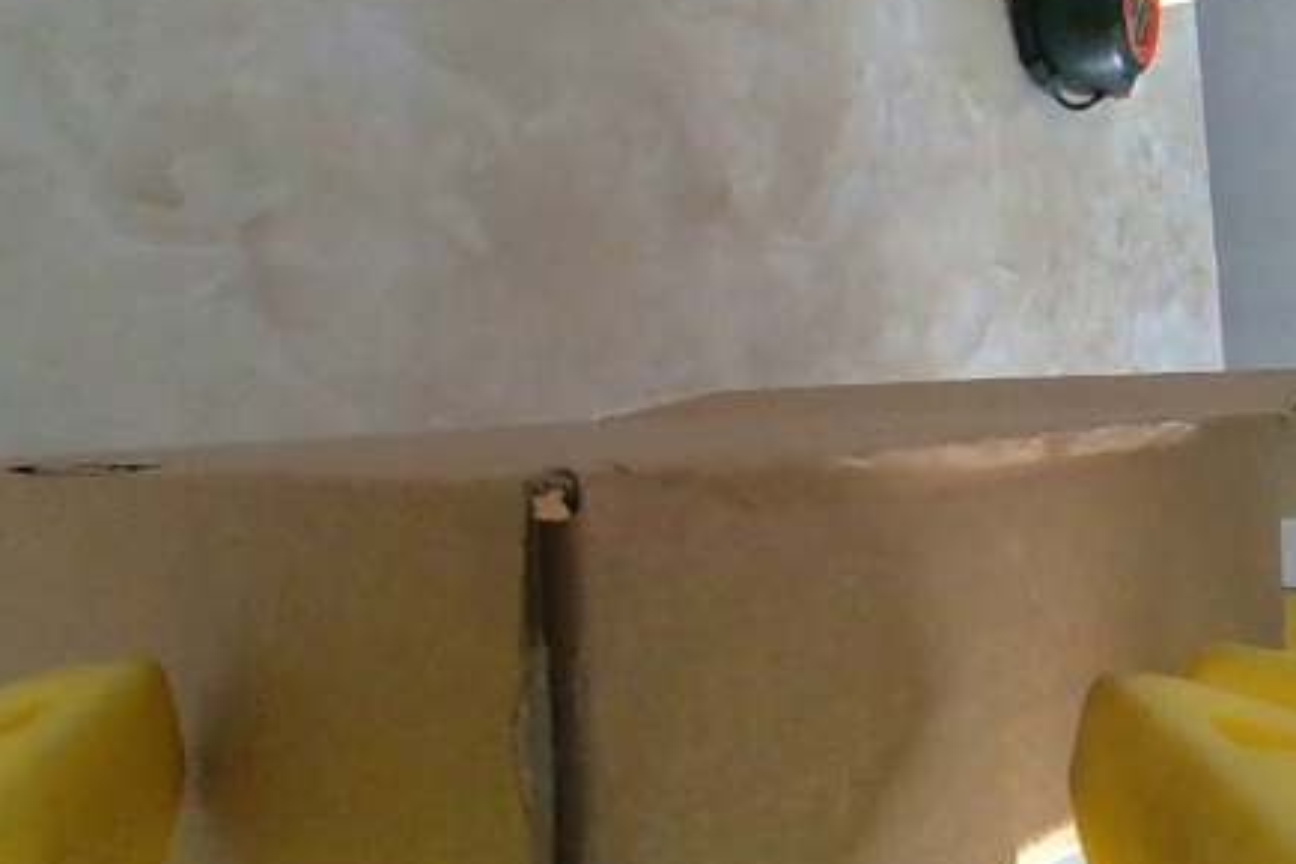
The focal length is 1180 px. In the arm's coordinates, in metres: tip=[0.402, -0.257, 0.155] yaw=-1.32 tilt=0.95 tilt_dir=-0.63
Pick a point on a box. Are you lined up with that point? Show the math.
Box: at (680, 704)
Spot straight below the gripper: (627, 726)
Gap right in the image ~ -0.008 m (measured in the arm's xy plane; from this camera angle, the point appears right of the landing spot)
Gap up in the image ~ 0.005 m
Image right, in the arm's axes = (cos(yaw), sin(yaw)) = (cos(-1.32), sin(-1.32)) = (0.248, -0.969)
Image up, in the arm's axes = (-sin(yaw), cos(yaw)) = (0.969, 0.248)
Move = gap right * image right + gap up * image up = -0.008 * (0.248, -0.969) + 0.005 * (0.969, 0.248) = (0.003, 0.009) m
Goal = tip + move = (0.402, -0.257) + (0.003, 0.009) = (0.405, -0.248) m
Distance to move = sqrt(0.003**2 + 0.009**2) = 0.009 m
Lined up (within 0.02 m)? 0.009 < 0.02, so yes
